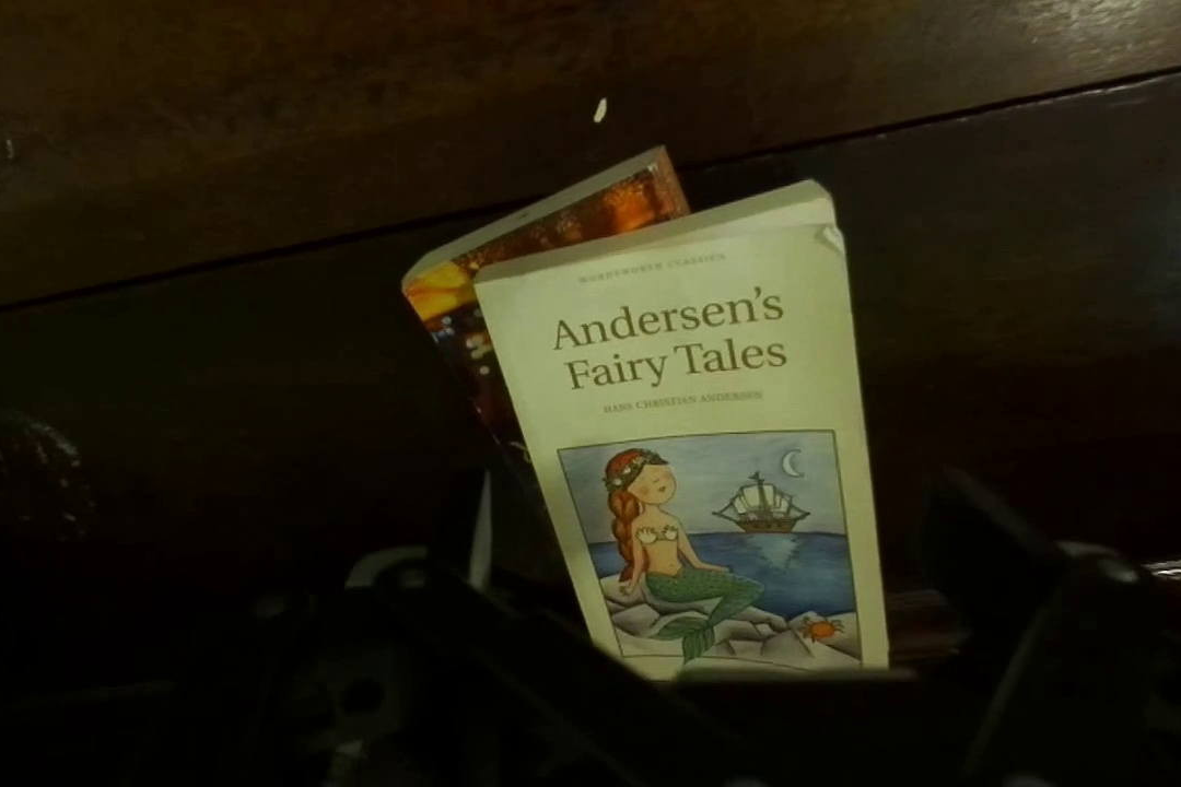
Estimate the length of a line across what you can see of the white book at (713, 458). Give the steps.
Actual span: about 12.5 cm
Edges: (546, 503), (863, 419)
Span in pixels = sqrt((863 - 546)^2 + (503 - 419)^2) = 328 px
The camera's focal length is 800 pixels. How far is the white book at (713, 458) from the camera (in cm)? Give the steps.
Distance from the camera = focal length * actual span / span in pixels = 800 * 12.5 / 328 = 30.5 cm
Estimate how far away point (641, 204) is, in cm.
28.6
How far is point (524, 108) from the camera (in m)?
0.30
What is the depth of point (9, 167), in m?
0.34
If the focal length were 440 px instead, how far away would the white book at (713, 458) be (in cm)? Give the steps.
Distance from the camera = focal length * actual span / span in pixels = 440 * 12.5 / 328 = 16.8 cm
